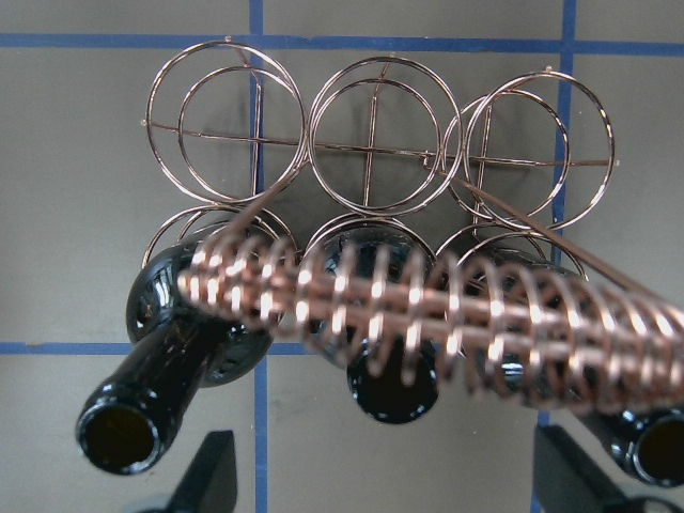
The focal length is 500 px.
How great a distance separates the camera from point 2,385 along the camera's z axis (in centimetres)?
40.7

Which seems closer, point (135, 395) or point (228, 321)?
point (135, 395)

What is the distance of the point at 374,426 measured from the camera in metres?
0.418

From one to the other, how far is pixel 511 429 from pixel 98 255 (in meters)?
0.367

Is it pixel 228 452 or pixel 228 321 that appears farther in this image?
pixel 228 321

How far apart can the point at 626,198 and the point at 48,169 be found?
0.452m

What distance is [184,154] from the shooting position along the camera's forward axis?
12.89 inches

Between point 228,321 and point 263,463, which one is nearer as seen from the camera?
point 228,321

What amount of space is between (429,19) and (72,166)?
0.962ft

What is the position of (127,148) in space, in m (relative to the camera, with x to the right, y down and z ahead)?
(-0.166, -0.083, 0.381)

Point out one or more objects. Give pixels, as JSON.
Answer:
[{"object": "bottles", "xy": [392, 390]}]

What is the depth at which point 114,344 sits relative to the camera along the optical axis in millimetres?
404

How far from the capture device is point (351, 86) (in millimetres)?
370

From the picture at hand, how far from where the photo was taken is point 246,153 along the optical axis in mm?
383

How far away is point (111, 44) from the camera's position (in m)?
0.370

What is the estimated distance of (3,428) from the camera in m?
0.413

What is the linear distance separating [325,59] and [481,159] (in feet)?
0.462

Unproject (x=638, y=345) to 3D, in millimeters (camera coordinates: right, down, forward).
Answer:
(91, 28, 154)
